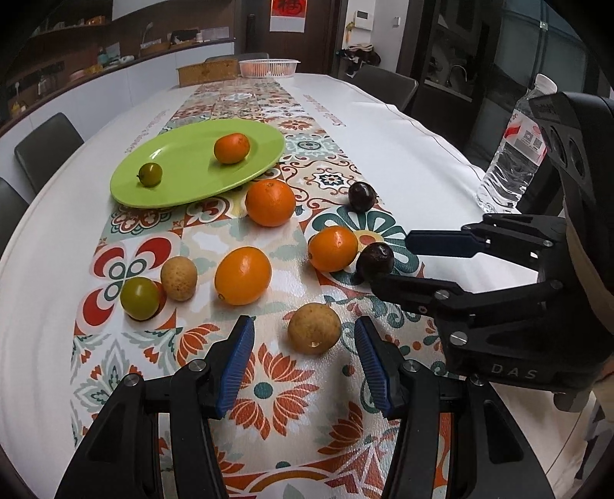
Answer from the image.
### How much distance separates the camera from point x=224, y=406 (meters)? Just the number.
0.07

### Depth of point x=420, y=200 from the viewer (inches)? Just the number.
9

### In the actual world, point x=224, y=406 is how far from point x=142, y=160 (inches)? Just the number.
12

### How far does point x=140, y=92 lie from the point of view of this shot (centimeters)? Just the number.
117

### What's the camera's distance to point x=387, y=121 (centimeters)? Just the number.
43

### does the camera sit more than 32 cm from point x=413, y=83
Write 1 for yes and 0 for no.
1

